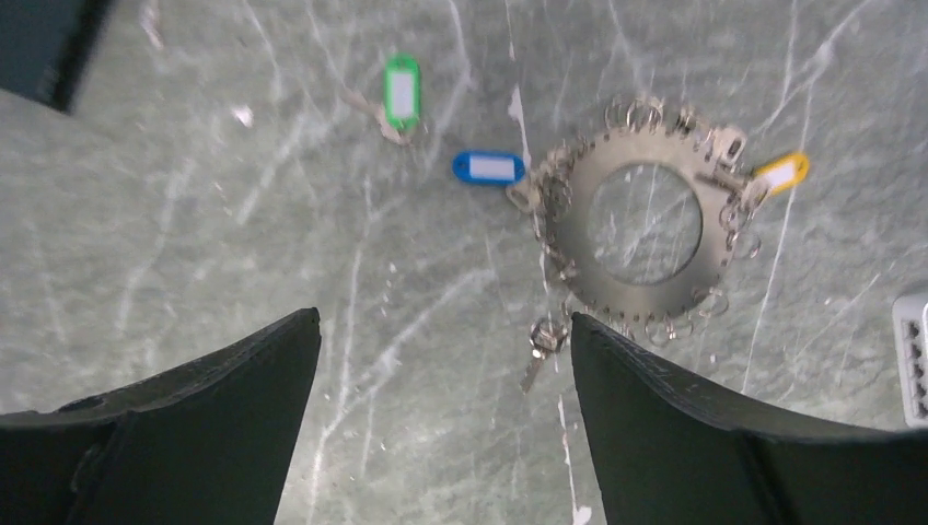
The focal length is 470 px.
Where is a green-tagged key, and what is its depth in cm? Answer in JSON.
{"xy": [401, 76], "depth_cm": 30.7}
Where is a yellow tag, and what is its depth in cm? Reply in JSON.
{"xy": [784, 172], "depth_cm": 33.5}
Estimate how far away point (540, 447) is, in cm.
32.8
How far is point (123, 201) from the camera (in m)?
0.29
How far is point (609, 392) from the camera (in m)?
0.11
